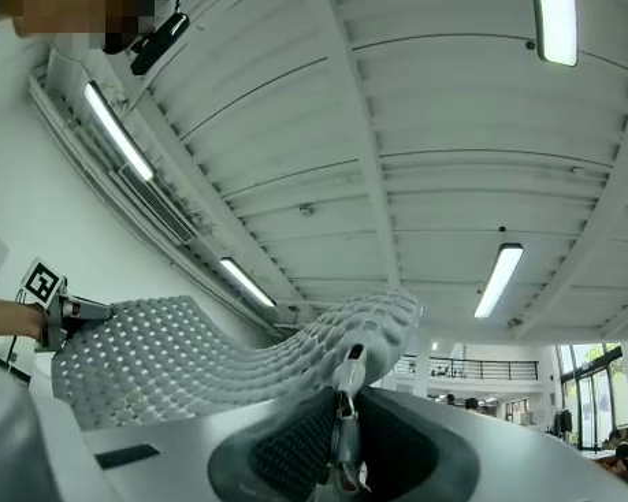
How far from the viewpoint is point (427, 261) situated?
74.75 inches

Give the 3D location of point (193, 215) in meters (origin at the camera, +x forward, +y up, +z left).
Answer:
(2.468, 0.470, 1.501)

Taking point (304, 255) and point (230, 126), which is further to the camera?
point (304, 255)

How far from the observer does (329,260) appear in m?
2.407

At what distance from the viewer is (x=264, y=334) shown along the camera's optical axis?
14.608ft

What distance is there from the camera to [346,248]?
7.034 feet

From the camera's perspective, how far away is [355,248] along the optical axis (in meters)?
2.101

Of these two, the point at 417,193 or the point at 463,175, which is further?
the point at 417,193

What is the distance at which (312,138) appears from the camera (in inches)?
55.56

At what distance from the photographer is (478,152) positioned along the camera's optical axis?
1039 mm

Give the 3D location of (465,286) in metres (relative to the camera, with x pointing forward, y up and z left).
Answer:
(1.937, -0.363, -1.733)

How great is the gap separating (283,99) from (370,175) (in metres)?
0.770

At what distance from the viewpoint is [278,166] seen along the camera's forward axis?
1679 millimetres

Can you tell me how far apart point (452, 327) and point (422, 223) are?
208.7 centimetres

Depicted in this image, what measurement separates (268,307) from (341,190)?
9.372ft

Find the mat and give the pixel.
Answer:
[181, 339]

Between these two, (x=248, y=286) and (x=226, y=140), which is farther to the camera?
(x=248, y=286)

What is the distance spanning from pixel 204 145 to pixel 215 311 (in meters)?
2.844
